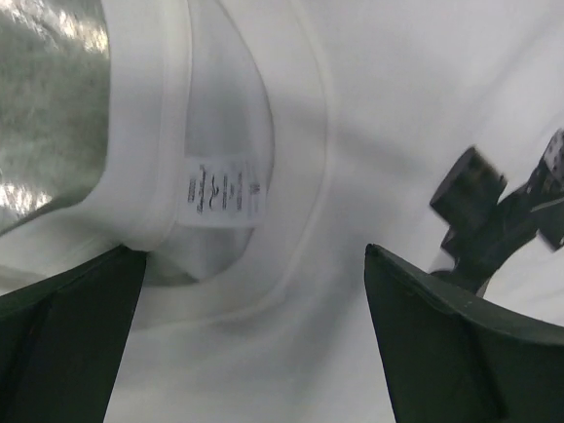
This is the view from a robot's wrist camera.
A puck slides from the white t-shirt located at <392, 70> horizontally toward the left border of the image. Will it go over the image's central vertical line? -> Yes
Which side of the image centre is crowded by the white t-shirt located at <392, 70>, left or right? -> Right
